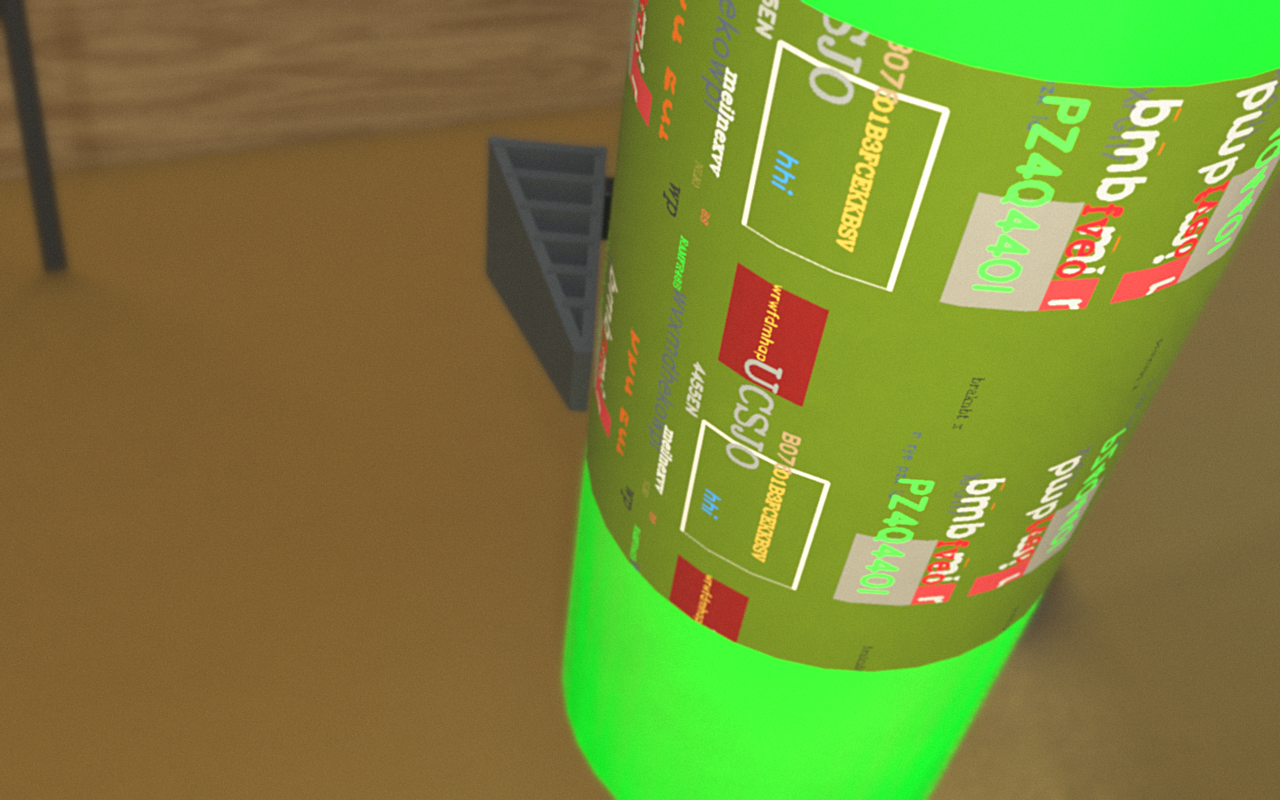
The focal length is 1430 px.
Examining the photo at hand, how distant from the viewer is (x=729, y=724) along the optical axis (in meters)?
0.25

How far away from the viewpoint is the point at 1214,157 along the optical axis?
0.512 feet

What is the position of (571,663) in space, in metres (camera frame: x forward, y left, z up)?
(0.293, 0.014, -0.054)

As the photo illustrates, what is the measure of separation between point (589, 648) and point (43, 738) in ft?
1.20

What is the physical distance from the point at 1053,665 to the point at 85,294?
1240mm

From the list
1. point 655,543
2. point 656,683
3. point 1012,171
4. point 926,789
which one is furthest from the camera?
point 926,789

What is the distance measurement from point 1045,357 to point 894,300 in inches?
0.86

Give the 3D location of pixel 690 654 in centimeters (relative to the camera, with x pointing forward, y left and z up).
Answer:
(24.1, -0.9, -4.3)

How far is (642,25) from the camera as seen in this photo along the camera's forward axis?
0.591ft

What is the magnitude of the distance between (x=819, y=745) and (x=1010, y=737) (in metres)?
0.29

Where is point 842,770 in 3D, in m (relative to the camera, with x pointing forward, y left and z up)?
(0.257, -0.036, -0.067)

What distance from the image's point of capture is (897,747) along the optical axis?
0.26 m

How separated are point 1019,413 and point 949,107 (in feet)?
0.17

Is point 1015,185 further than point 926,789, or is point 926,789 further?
point 926,789

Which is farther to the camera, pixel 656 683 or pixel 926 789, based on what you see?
pixel 926 789

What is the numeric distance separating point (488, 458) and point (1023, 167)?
73.5 centimetres

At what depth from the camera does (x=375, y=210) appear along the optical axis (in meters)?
2.08

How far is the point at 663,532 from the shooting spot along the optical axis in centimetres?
22.5

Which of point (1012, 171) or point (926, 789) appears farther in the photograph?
point (926, 789)

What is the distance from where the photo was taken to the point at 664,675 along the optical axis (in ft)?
0.82

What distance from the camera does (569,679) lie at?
29.8cm

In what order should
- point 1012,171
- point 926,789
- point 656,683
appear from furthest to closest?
point 926,789, point 656,683, point 1012,171

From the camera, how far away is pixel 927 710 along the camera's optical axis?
247mm
